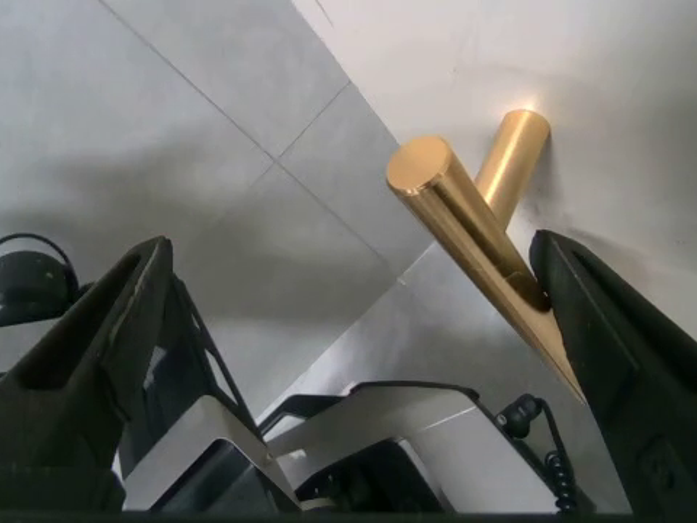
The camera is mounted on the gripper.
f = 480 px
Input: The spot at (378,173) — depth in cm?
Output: Around 73.2 centimetres.
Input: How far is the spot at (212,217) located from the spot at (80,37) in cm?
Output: Around 27.6 centimetres.
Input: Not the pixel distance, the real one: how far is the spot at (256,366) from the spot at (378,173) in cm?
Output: Around 44.6 centimetres.
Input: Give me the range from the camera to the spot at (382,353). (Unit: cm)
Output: Around 91.7 centimetres.
